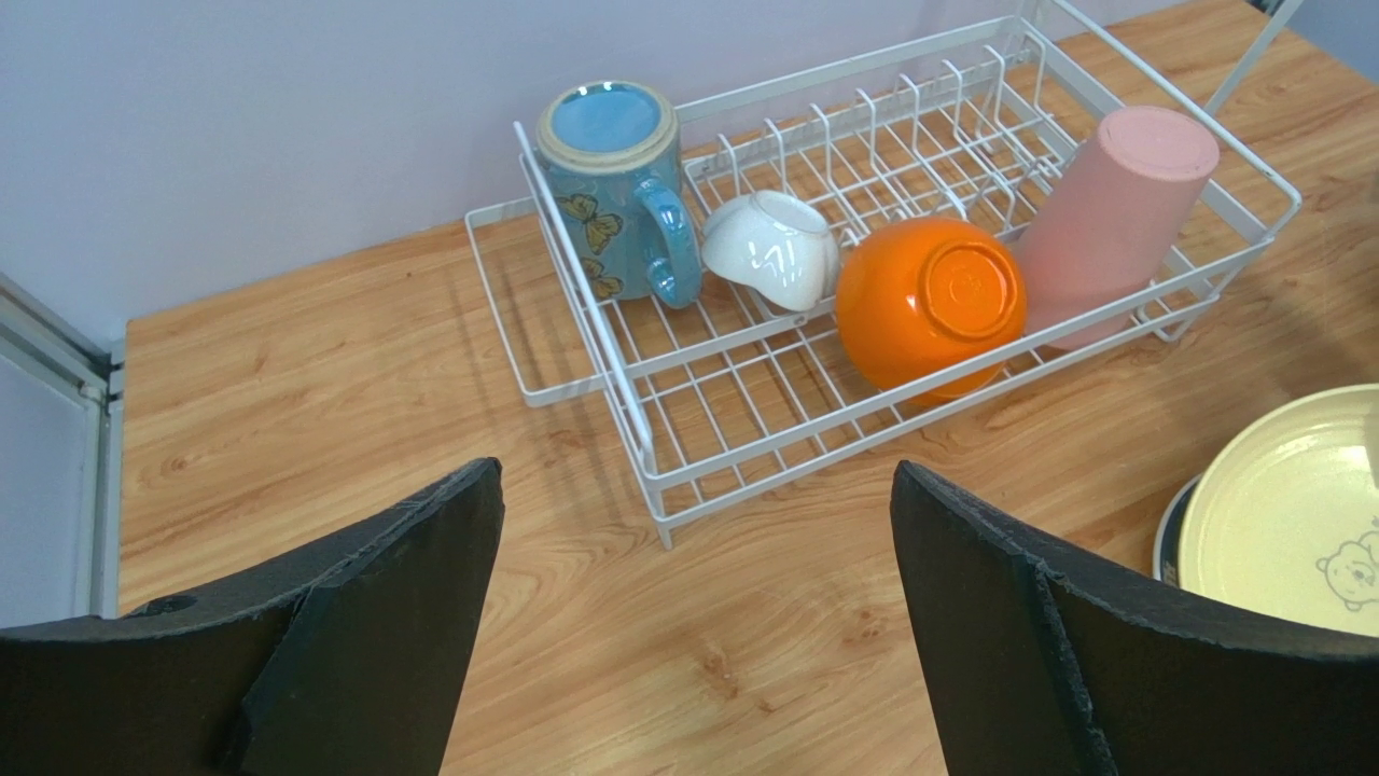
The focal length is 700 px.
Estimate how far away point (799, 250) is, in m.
0.428
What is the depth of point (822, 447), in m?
0.464
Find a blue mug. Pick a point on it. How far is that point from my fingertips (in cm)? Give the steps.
Where the fingertips would meet: at (696, 483), depth: about 14.9 cm
Blue mug: at (616, 186), depth: about 39.9 cm
Forward = object depth - fingertip depth = 39.9 - 14.9 = 25.0 cm
Right of the fingertips: about -4.7 cm
Down from the fingertips: about -13.7 cm
Total distance = sqrt(forward^2 + right^2 + down^2) = sqrt(25.0^2 + (-4.7)^2 + (-13.7)^2) = 28.9 cm
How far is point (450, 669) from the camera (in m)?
0.118
